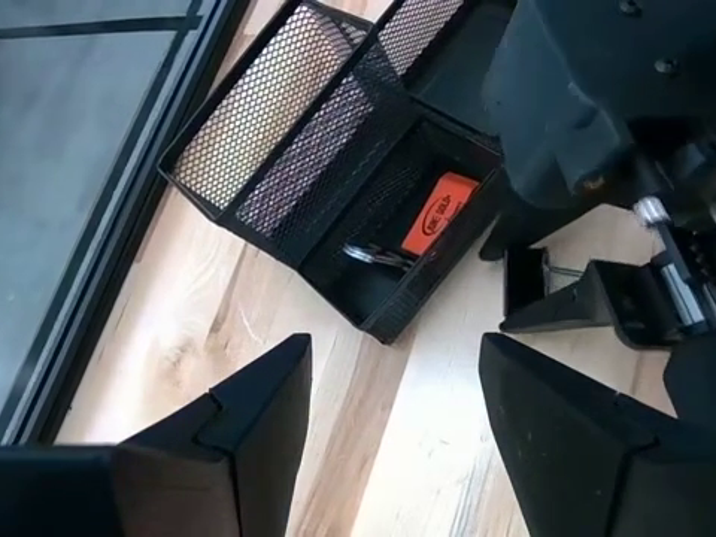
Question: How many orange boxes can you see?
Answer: One

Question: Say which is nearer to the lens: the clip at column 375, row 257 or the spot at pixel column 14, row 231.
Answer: the clip at column 375, row 257

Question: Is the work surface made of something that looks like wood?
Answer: Yes, it looks like wood.

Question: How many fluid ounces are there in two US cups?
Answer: There are 16 US fluid ounces in two US cups.

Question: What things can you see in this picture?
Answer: I can see a black mesh organizer, a small orange box, a small shiny metal item, a wooden surface, a dark-framed grey panel, black gripper fingers and some other black equipment.

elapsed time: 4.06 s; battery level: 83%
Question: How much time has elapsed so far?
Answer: The elapsed time is 4.06 s.

